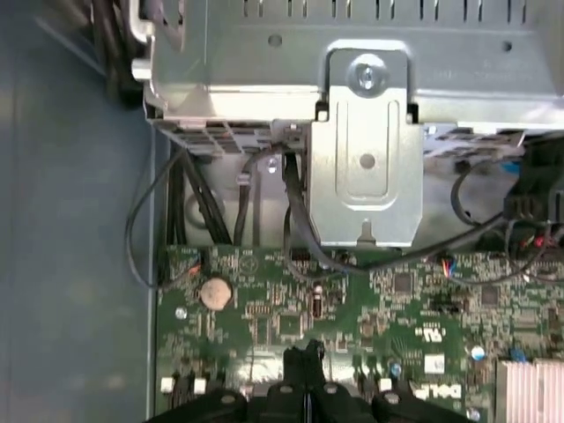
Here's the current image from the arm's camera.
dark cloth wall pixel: no dark cloth wall in view
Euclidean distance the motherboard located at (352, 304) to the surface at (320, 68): 5.9 in
